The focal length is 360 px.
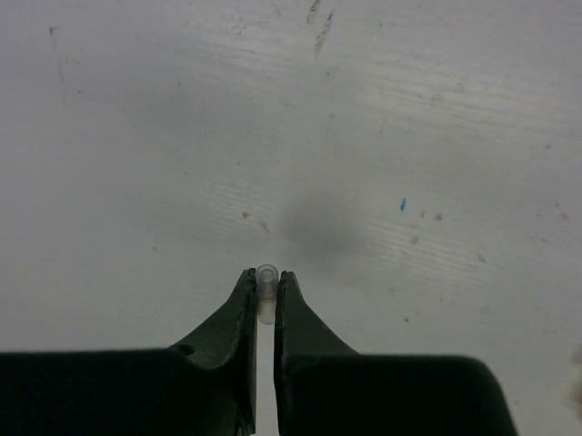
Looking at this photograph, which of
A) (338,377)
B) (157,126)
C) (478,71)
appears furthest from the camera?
(157,126)

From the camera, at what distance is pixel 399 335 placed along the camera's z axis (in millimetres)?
193

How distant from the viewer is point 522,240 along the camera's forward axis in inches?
6.68

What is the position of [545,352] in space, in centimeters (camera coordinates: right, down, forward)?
(13.2, 7.0, 18.6)

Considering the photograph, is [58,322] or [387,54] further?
[58,322]

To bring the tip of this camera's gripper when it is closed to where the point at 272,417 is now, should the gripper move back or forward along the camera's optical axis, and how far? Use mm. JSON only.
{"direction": "back", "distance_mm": 94}

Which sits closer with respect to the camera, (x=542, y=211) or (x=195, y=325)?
(x=542, y=211)

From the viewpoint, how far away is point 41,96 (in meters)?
0.175

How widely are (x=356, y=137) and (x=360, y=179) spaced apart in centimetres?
2.0

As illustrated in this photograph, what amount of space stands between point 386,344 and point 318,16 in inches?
6.58

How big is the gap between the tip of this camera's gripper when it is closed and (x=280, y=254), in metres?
0.039

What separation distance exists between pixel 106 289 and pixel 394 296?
16.3cm

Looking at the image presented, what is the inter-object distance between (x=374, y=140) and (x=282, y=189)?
0.162 ft

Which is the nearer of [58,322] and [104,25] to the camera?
[104,25]

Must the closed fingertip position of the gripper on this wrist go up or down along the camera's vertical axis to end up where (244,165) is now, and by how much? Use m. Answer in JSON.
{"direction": "up", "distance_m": 0.051}

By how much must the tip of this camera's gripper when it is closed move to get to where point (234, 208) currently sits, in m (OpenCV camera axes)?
(-0.024, -0.031, 0.033)

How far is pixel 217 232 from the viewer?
0.186 meters

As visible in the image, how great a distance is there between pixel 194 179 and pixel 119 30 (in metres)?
0.075

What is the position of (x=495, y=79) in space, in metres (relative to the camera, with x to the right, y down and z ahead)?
(0.085, -0.061, 0.151)

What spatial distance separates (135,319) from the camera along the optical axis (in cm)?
20.9

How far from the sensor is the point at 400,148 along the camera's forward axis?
16.4 centimetres

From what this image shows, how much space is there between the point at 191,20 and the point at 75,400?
0.548 ft

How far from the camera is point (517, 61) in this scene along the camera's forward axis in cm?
14.8

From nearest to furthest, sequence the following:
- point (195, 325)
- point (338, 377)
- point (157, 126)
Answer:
point (338, 377)
point (157, 126)
point (195, 325)

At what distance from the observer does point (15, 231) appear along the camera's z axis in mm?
200

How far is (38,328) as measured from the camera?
21.9 cm

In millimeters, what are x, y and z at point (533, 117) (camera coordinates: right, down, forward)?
(104, -45, 153)
